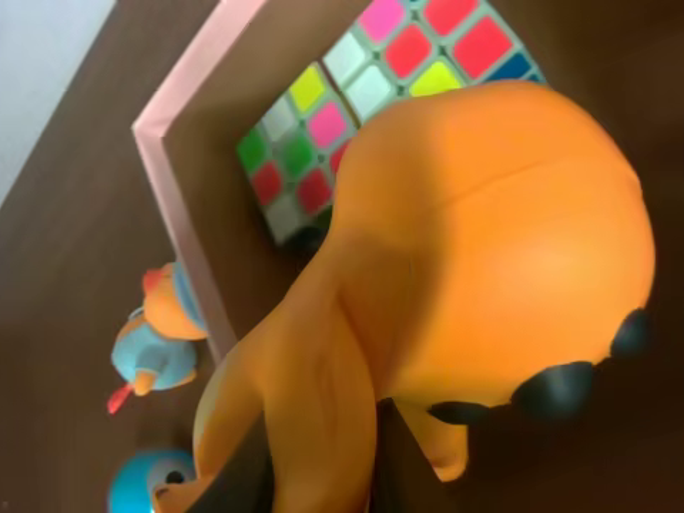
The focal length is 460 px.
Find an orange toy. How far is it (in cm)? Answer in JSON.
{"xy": [455, 311], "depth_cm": 8.8}
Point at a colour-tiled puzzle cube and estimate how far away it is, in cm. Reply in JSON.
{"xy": [423, 47], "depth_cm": 16.2}
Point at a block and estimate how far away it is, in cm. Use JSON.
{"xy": [480, 47], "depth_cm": 15.0}
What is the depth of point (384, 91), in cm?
17.1
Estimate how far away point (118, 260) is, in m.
0.396
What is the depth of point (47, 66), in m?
0.437
